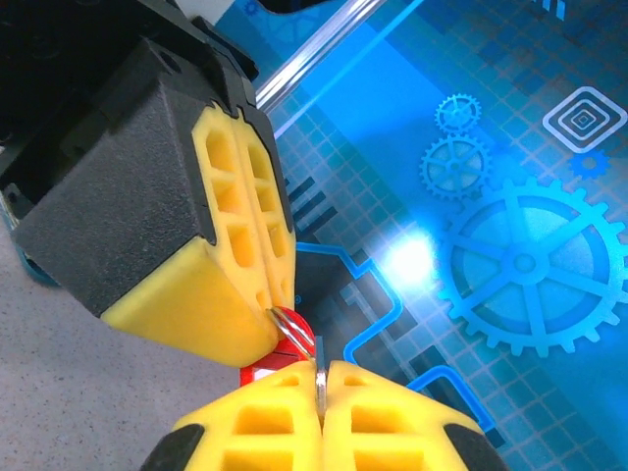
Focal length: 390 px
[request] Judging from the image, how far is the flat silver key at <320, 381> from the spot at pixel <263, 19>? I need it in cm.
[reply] About 80.8 cm
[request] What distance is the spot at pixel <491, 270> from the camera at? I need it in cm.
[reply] About 64.0 cm
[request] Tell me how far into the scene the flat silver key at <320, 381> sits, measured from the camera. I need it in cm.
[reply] About 7.5 cm
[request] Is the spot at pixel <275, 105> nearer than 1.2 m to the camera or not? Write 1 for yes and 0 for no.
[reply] 1
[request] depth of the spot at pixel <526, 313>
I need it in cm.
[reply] About 60.7 cm
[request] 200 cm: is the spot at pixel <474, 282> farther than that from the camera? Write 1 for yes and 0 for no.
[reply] 0
